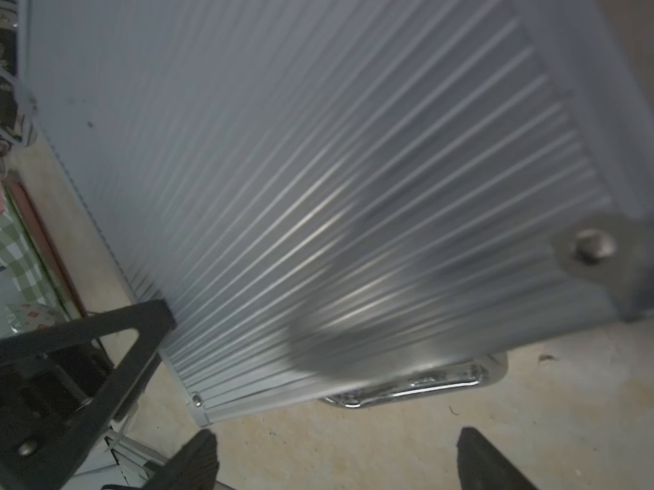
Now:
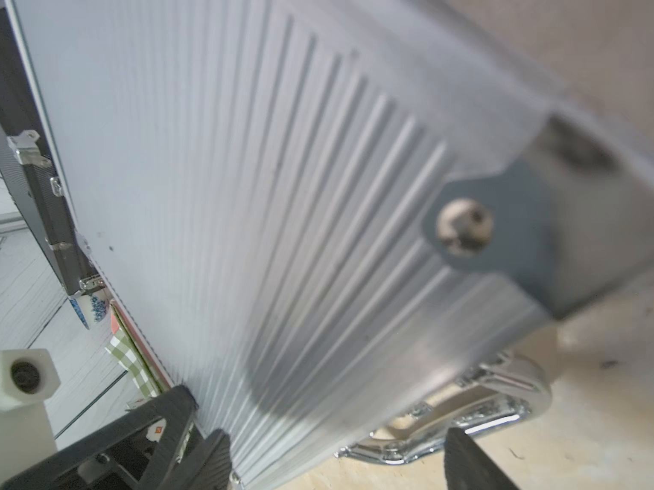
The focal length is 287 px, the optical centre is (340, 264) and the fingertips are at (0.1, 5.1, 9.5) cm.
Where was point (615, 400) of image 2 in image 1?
[541, 383]
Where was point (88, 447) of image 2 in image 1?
[29, 346]
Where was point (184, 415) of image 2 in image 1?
[160, 332]
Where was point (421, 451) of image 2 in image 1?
[371, 400]
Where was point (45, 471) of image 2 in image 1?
out of view
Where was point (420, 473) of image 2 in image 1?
[363, 417]
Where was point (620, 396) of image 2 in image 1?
[545, 380]
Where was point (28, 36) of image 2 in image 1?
out of view
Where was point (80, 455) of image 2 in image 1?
[20, 351]
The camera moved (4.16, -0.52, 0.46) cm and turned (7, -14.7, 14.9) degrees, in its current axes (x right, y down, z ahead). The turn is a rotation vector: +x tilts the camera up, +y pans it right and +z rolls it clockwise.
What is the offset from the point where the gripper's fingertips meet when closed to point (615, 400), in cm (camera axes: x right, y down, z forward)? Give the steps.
Match in image 1: (541, 383)
Lens distortion: small
Without the rotation = (541, 383) rotated by (-7, 14.7, -14.9) degrees = (739, 380)
Shift in x = 739 − 615 = 124 px
Pixels from centre = 739 − 340 = 399 px
Depth = (focal length × move right − pixels from centre × move ahead) / shift = (287 × 4.16 − 399 × 0.46) / 124 = (1193.92 − 183.54) / 124 = 1010.38 / 124 = 8.1 cm
Right of the camera ≈ 7.8 cm
Down from the camera ≈ 3.6 cm
From the fingertips = (right, down, depth) − fingertips = (7.8, 3.6, 8.1) − (0.1, 5.1, 9.5) = (7.7, -1.5, -1.4) cm
Between the fingers? no
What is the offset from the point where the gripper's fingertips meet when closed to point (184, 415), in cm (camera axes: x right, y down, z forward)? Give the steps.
Match in image 1: (160, 332)
Lens distortion: small
Without the rotation = (160, 332) rotated by (-7, 14.7, -14.9) degrees = (269, 393)
Shift in x = 269 − 184 = 85 px
Pixels from centre = 269 − 340 = -71 px
Depth = (focal length × move right − pixels from centre × move ahead) / shift = (287 × 4.16 − (-71) × 0.46) / 85 = (1193.92 − (-32.66)) / 85 = 1226.58 / 85 = 14.4 cm
Right of the camera ≈ -7.9 cm
Down from the camera ≈ 7.0 cm
From the fingertips = (right, down, depth) − fingertips = (-7.9, 7.0, 14.4) − (0.1, 5.1, 9.5) = (-8.0, 1.9, 4.9) cm
Between the fingers? no
